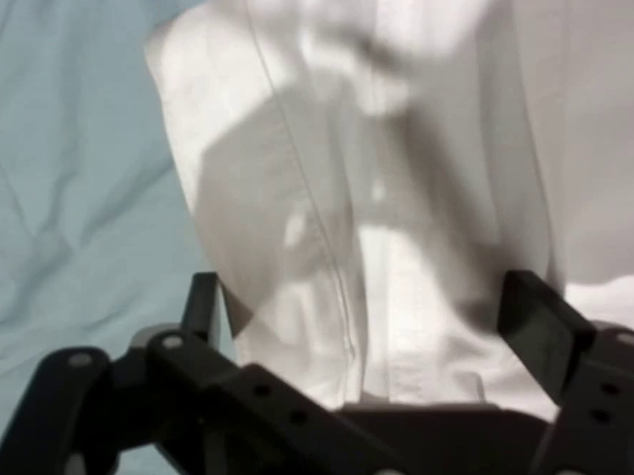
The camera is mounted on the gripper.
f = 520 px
Answer this for the image: the surface at <205, 316> closer to the camera than the surface at <16, 443>? (Y/N)
N.
Roughly how far is the surface at <152, 279> from the surface at <42, 466> in the actual scene? Roughly is fine. Say it as you would aloud.
Twelve inches.
Tell me the distance from the viewpoint to the surface at <529, 274>. Roughly is fine. Say it as you would aloud.
Six inches.
